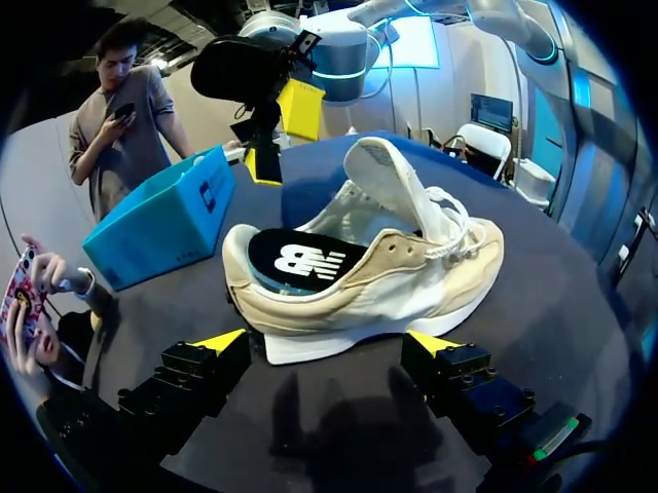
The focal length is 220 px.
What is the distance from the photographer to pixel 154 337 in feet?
0.716

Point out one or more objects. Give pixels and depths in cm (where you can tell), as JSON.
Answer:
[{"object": "black insole", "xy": [303, 262], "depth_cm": 15.5}, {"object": "tongue", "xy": [396, 180]}]

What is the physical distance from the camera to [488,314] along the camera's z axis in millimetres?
177

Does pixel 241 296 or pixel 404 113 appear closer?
pixel 241 296

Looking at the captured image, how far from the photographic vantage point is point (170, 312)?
0.827ft

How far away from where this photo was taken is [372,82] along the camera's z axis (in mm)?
1598

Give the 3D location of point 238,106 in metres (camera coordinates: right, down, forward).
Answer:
(-0.935, -1.524, 1.769)

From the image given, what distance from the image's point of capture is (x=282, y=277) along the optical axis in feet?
0.471

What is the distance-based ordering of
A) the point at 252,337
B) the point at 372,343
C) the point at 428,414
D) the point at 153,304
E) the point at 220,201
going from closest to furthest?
the point at 428,414 → the point at 372,343 → the point at 252,337 → the point at 153,304 → the point at 220,201

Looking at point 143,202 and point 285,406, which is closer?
point 285,406

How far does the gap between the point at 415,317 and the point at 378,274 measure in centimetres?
6.3

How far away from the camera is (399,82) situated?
5.195 feet

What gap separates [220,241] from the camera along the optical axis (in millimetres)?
369

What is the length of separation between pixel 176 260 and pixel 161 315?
109mm

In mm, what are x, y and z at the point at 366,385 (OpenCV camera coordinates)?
(33, 114, 157)

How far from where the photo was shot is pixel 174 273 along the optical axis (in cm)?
32.1

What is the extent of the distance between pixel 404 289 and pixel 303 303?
0.070 meters

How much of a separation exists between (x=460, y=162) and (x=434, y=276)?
0.523m
